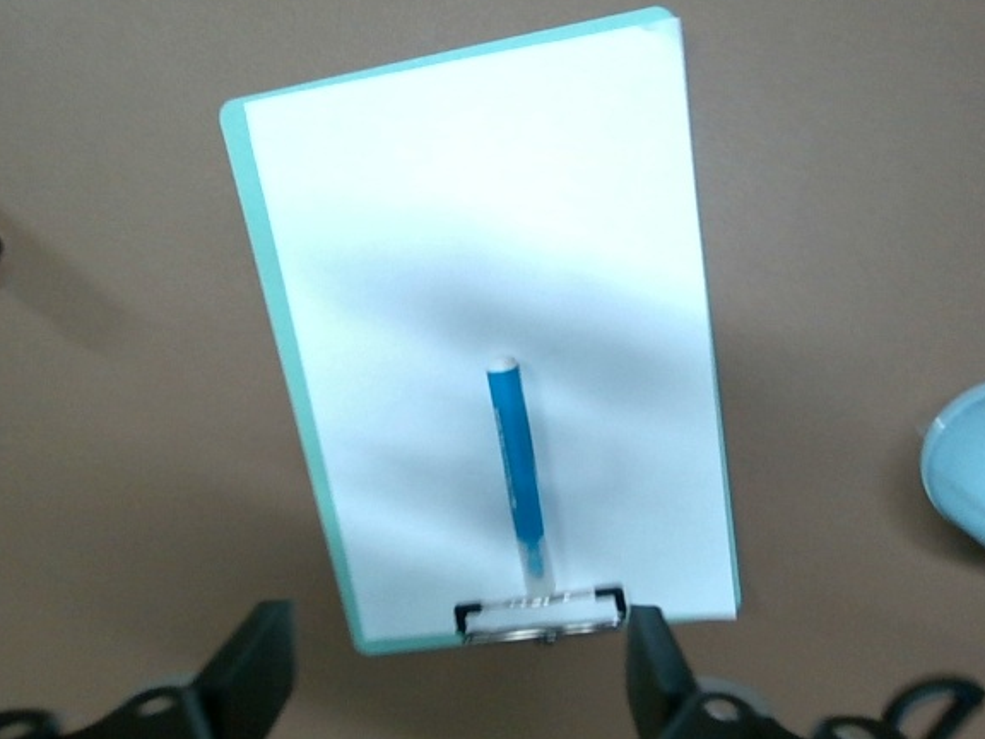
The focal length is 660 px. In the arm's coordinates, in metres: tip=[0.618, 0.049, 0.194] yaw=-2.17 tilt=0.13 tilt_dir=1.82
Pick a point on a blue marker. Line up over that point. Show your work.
Blue marker: at (507, 392)
Where the gripper would land: (512, 430)
Error right in the image ≈ -0.003 m
Error up in the image ≈ 0.020 m
Image right, in the arm's axes = (cos(yaw), sin(yaw)) = (cos(-2.17), sin(-2.17)) = (-0.564, -0.826)
Image up, in the arm's axes = (-sin(yaw), cos(yaw)) = (0.826, -0.564)
Move = error right × image right + error up × image up = -0.003 × (-0.564, -0.826) + 0.020 × (0.826, -0.564) = (0.018, -0.009) m
Goal = tip + move = (0.618, 0.049) + (0.018, -0.009) = (0.636, 0.040) m
Distance to move = √(0.018² + (-0.009)²) = 0.02012 m
Lined up before the move (within 0.02 m)? 0.02012 ≥ 0.02, so no
